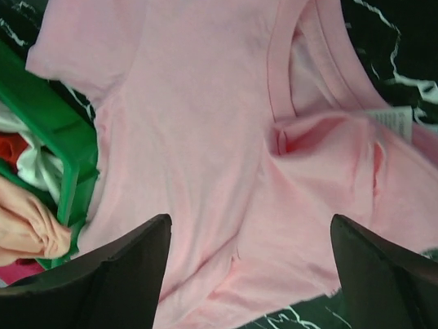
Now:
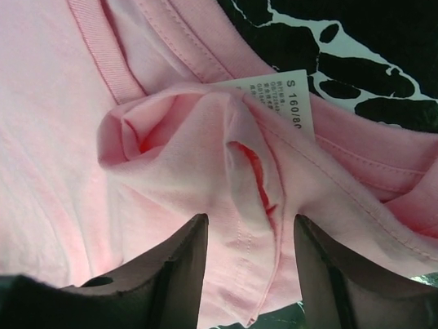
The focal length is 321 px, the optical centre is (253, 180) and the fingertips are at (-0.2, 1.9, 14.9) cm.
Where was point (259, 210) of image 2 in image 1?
[369, 193]
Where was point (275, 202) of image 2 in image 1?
[380, 189]
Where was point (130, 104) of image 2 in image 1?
[288, 122]
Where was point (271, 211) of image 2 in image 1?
[376, 195]
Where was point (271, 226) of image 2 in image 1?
[372, 205]
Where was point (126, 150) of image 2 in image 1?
[280, 149]
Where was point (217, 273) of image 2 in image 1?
[310, 250]
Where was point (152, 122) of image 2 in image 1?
[301, 133]
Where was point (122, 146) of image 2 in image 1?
[278, 146]
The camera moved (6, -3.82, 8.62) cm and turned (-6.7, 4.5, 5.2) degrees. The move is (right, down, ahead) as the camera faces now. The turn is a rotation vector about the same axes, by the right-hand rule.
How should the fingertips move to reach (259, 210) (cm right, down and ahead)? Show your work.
Match in image 1: (369, 193)
Lens distortion: small
Corrected for the turn = (369, 193) rotated by (6.7, -4.5, -5.2) degrees = (341, 146)
Disparity in x = 341 - 259 = 82 px
Pixels from centre = 341 - 253 = 88 px
Depth = (focal length · move right - pixels from centre · move ahead) / disparity = (321 · 6 - 88 · 8.62) / 82 = (1926 - 758.56) / 82 = 1167.44 / 82 = 14.2 cm
Right of the camera = (x - centre x) · depth / focal length = (259 - 253) · 14.2 / 321 = 0.3 cm
Down from the camera = (y - centre y) · depth / focal length = (210 - 180) · 14.2 / 321 = 1.3 cm
Offset = (right, down, depth) - fingertips = (0.3, 1.3, 14.2) - (-0.2, 1.9, 14.9) = (0.5, -0.6, -0.7) cm
Between the fingers? yes
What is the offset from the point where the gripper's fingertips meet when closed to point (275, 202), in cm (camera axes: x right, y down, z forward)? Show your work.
Match in image 1: (380, 189)
Lens distortion: small
Corrected for the turn = (380, 189) rotated by (6.7, -4.5, -5.2) degrees = (351, 141)
Disparity in x = 351 - 275 = 76 px
Pixels from centre = 351 - 253 = 98 px
Depth = (focal length · move right - pixels from centre · move ahead) / disparity = (321 · 6 - 98 · 8.62) / 76 = (1926 - 844.76) / 76 = 1081.24 / 76 = 14.2 cm
Right of the camera = (x - centre x) · depth / focal length = (275 - 253) · 14.2 / 321 = 1.0 cm
Down from the camera = (y - centre y) · depth / focal length = (202 - 180) · 14.2 / 321 = 1.0 cm
Offset = (right, down, depth) - fingertips = (1.0, 1.0, 14.2) - (-0.2, 1.9, 14.9) = (1.2, -0.9, -0.7) cm
Between the fingers? maybe
